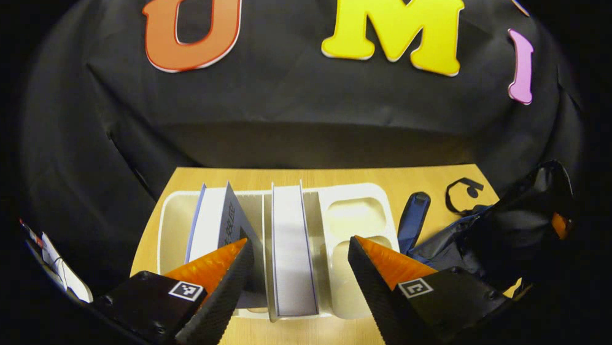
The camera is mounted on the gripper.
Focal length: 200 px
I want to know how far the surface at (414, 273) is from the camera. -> I'd say 3.4 inches.
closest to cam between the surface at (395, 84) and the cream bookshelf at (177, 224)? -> That's the cream bookshelf at (177, 224).
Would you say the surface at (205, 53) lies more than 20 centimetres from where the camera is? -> yes
